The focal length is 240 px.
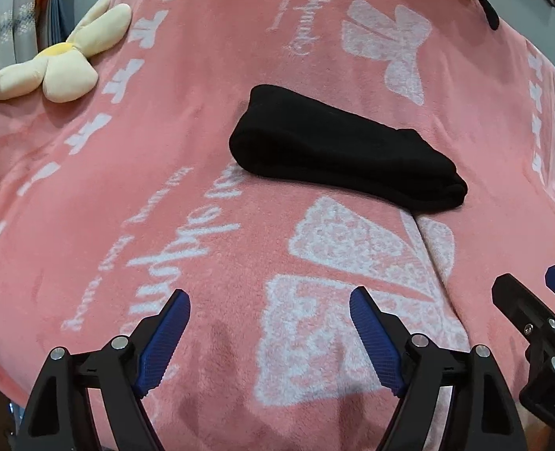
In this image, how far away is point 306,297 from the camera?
15.8 cm

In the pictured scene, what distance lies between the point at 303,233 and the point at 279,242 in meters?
0.024

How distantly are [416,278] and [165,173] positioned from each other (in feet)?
0.898

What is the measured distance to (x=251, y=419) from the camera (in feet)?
0.340

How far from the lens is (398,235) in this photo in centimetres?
22.3

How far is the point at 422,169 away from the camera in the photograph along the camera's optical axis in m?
0.243

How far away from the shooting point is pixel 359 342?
0.137 m

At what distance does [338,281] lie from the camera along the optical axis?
17.1 centimetres

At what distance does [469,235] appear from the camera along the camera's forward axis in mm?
227

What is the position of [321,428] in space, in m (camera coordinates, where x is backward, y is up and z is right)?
(-0.101, -0.114, 0.026)

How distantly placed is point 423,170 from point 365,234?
0.388 feet

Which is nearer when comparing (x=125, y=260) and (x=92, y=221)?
(x=125, y=260)

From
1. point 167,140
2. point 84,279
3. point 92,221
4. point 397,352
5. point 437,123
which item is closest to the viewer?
point 397,352

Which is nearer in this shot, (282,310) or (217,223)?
(282,310)

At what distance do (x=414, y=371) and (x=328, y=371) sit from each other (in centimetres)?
7.8

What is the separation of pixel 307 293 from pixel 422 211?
204 millimetres

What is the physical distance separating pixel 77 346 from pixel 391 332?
0.197 m

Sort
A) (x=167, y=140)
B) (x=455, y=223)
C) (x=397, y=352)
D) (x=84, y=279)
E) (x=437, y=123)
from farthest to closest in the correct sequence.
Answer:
1. (x=437, y=123)
2. (x=167, y=140)
3. (x=455, y=223)
4. (x=84, y=279)
5. (x=397, y=352)

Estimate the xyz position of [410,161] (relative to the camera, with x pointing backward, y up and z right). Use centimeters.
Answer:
(-24.3, 7.3, 15.2)

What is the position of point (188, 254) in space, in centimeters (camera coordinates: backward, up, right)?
(-17.4, -2.1, -6.6)

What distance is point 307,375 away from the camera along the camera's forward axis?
122 mm

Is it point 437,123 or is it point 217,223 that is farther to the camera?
point 437,123

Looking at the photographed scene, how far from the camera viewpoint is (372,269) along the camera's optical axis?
0.184 m
